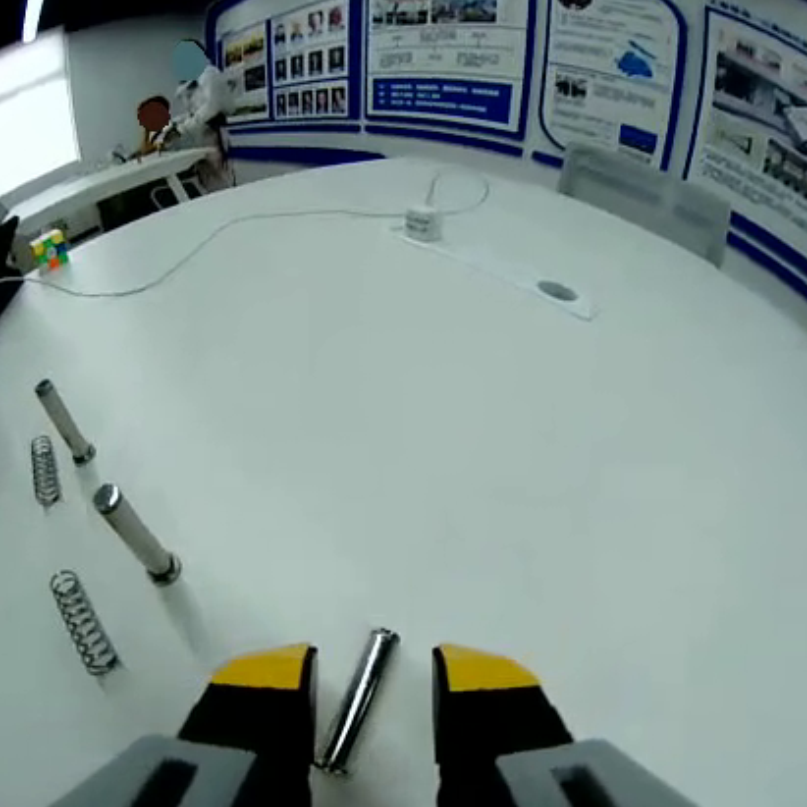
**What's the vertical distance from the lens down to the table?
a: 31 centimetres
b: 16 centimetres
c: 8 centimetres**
b

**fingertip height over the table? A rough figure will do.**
3 centimetres

